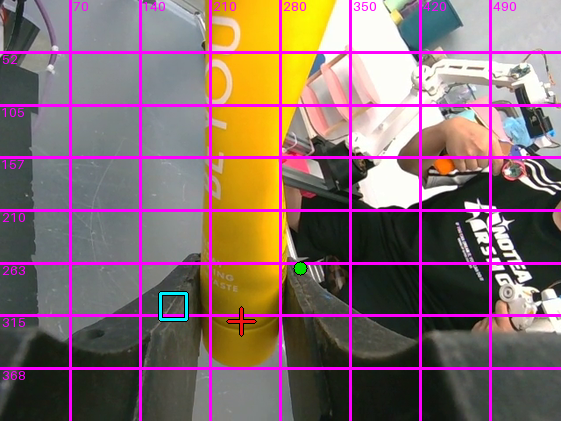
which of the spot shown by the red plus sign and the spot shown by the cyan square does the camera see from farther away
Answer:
The spot shown by the red plus sign.
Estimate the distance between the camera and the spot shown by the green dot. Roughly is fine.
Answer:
Roughly 0.12 m.
